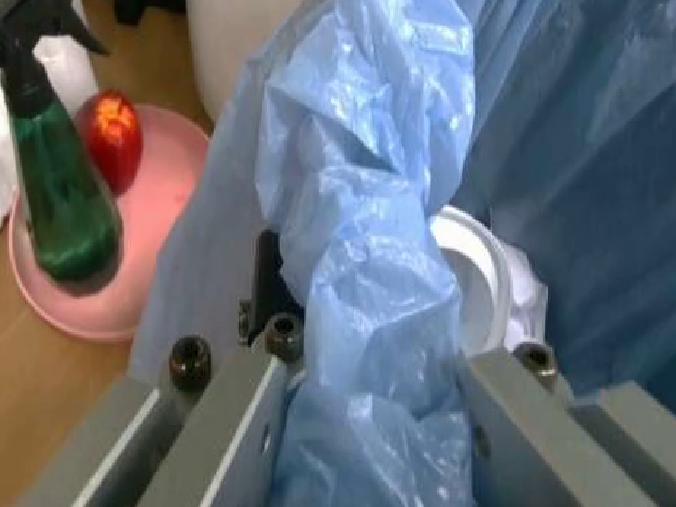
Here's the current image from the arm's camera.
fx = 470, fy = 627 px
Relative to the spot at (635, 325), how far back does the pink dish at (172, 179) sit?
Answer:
23.4cm
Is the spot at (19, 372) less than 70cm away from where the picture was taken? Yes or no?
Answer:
yes
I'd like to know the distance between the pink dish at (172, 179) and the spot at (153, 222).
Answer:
4.2cm
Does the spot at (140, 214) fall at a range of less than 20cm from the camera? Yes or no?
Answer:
no
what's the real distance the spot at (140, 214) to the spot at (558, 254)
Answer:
37.6cm
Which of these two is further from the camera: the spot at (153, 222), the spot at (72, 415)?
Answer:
the spot at (153, 222)
